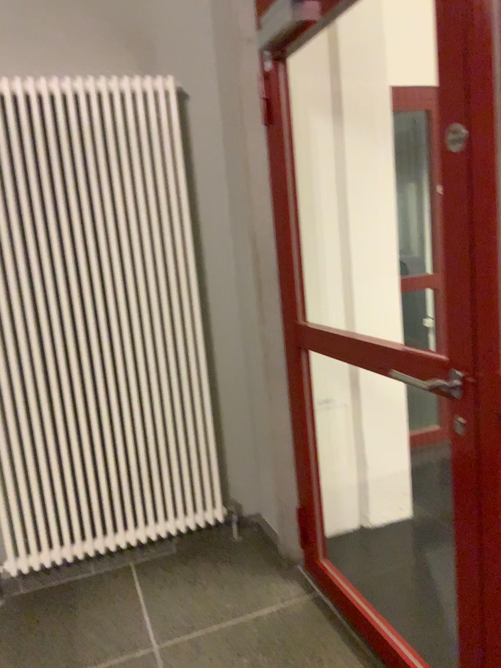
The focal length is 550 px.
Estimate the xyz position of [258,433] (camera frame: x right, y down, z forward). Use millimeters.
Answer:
(43, 510, 2650)

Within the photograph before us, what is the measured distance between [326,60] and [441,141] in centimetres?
128

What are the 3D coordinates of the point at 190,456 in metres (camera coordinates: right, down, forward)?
(-0.27, 0.59, 2.53)

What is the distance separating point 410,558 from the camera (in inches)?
95.8

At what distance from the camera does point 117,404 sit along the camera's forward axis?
2.42 meters

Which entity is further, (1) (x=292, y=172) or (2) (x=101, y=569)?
(2) (x=101, y=569)

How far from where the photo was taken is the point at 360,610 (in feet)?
6.55

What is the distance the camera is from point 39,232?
2.24 meters

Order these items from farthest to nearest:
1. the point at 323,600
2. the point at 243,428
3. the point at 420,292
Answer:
the point at 420,292 → the point at 243,428 → the point at 323,600

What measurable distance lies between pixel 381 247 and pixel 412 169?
0.56 meters

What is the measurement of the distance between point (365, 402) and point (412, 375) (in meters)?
1.22

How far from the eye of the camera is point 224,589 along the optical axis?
2.30 meters

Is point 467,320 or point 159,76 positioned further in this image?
point 159,76

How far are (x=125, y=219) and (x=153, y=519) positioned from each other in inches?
53.6

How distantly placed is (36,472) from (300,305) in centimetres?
132

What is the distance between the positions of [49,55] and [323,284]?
1480 millimetres

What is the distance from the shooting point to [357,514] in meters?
2.67

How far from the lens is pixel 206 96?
2.46m

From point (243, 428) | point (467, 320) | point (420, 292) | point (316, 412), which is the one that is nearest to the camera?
point (467, 320)

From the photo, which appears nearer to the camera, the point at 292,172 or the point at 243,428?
the point at 292,172

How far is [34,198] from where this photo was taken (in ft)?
7.27

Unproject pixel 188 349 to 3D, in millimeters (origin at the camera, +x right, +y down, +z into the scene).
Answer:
(-275, 103, 2482)

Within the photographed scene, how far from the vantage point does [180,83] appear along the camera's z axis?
243cm
